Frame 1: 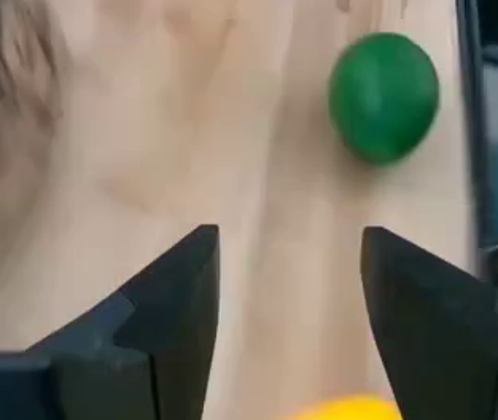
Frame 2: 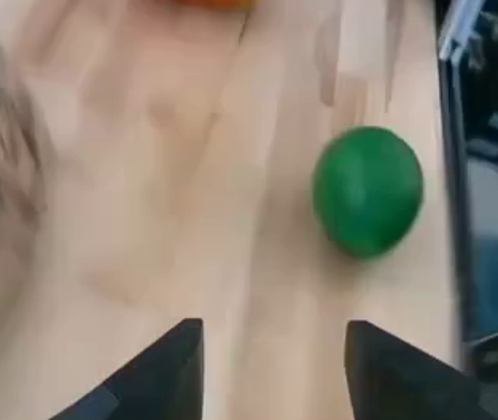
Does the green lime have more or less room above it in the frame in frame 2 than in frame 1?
more
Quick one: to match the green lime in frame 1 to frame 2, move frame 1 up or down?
down
